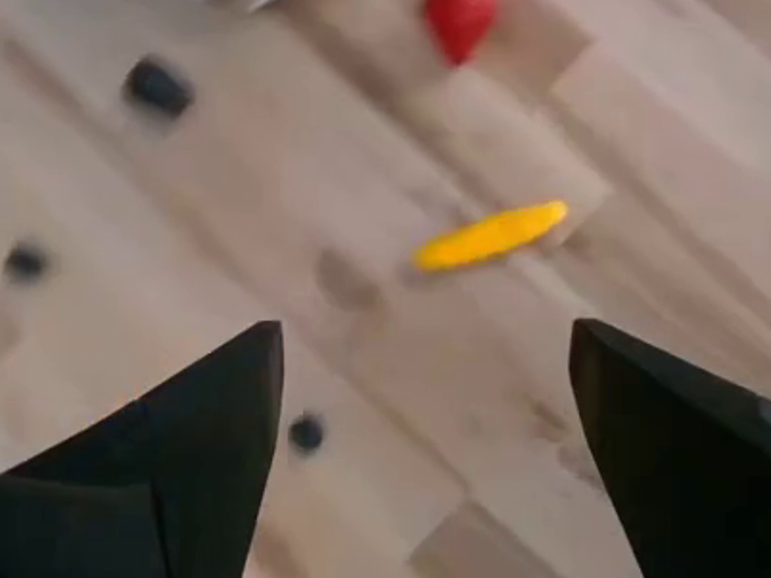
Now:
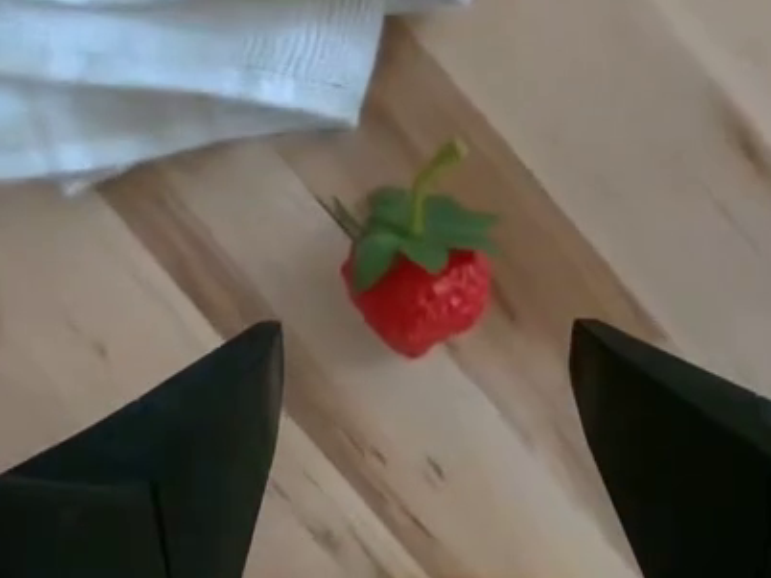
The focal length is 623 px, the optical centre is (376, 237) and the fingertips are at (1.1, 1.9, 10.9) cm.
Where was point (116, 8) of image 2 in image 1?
out of view
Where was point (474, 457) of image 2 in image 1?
[505, 129]
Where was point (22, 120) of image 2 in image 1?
out of view
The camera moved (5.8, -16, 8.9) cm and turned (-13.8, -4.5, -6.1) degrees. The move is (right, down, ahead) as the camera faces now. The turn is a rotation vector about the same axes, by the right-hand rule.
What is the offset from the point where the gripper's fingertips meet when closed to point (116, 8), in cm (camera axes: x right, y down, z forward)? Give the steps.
Match in image 1: out of view, so can't triangulate
Estimated depth ≈ 12.9 cm
Right of the camera = (x - centre x) × depth / focal length = (116 - 376) × 12.9 / 623 = -5.4 cm
Down from the camera = (y - centre y) × depth / focal length = (8 - 237) × 12.9 / 623 = -4.7 cm
Offset = (right, down, depth) - fingertips = (-5.4, -4.7, 12.9) - (1.1, 1.9, 10.9) = (-6.5, -6.6, 2.0) cm
Would closing now pinch that exact spot? no
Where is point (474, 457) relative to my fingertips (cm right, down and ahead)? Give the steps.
Match in image 1: (505, 129)
Lens distortion: small
Without the rotation = (505, 129) rotated by (13.8, 4.5, 6.1) degrees = (589, -21)
Parallax in y = -21 - 457 = -478 px
Pixels from centre = -21 - 237 = -258 px
Depth = (focal length × move down - pixels from centre × move ahead) / parallax = (623 × (-16) - (-258) × 8.9) / (-478) = (-9968 - (-2296.2)) / (-478) = -7671.8 / (-478) = 16.0 cm
Right of the camera = (x - centre x) × depth / focal length = (474 - 376) × 16.0 / 623 = 2.5 cm
Down from the camera = (y - centre y) × depth / focal length = (457 - 237) × 16.0 / 623 = 5.7 cm
Offset = (right, down, depth) - fingertips = (2.5, 5.7, 16.0) - (1.1, 1.9, 10.9) = (1.4, 3.8, 5.1) cm
Would closing now pinch that exact spot? no
